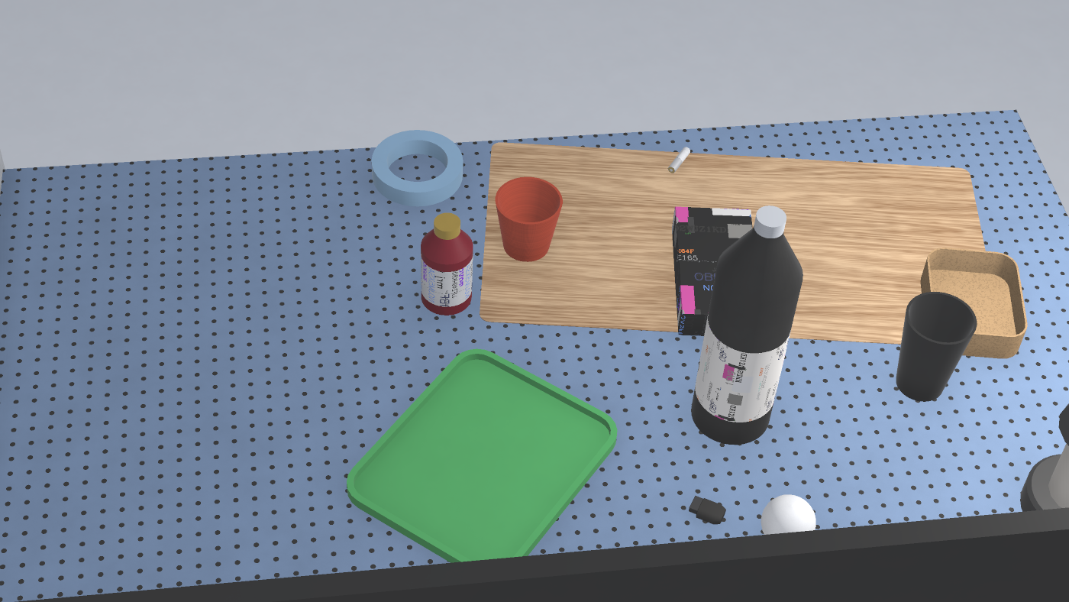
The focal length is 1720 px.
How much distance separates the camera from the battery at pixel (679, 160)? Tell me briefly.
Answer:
Approximately 218 cm.
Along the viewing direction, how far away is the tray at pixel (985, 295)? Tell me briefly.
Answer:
Close to 206 cm.
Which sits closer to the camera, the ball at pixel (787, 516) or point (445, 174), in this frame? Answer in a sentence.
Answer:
The ball at pixel (787, 516) is nearer.
